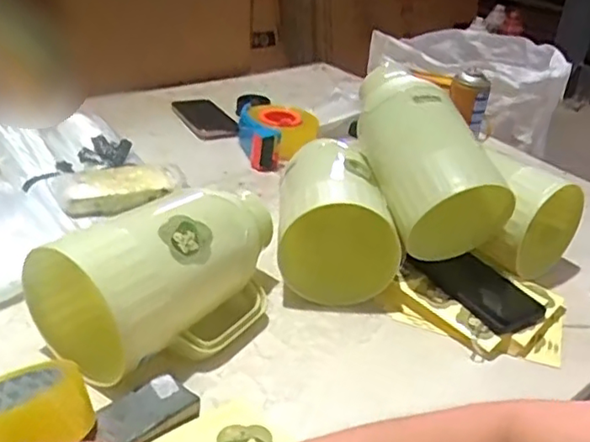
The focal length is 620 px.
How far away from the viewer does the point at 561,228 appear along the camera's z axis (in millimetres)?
833

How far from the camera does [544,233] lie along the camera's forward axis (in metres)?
0.846

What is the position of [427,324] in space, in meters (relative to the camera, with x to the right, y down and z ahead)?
(0.154, 0.120, 0.713)

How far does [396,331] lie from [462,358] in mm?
79

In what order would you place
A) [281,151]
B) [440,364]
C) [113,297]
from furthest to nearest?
[281,151] > [440,364] > [113,297]

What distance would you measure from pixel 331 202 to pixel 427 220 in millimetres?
120

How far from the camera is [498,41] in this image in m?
1.417

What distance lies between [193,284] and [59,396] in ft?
0.533

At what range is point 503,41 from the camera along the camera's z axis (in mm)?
1451

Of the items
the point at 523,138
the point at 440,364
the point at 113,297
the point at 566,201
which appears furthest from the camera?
the point at 523,138

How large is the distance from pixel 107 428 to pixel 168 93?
0.896 m

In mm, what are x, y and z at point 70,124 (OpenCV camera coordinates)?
(-346, -149, 984)

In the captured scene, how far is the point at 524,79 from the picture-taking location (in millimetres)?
1241

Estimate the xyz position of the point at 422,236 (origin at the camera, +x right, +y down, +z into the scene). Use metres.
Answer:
(0.154, 0.019, 0.742)

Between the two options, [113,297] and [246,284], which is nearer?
[113,297]

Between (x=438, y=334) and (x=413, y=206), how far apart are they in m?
0.149

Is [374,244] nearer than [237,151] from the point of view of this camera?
Yes

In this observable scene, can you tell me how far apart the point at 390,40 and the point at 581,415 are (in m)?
1.260

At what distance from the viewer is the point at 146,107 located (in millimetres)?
1231

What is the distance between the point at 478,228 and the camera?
2.443ft

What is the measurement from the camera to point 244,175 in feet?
3.387

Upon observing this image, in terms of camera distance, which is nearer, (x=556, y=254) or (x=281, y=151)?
(x=556, y=254)

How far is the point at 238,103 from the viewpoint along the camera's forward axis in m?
1.308
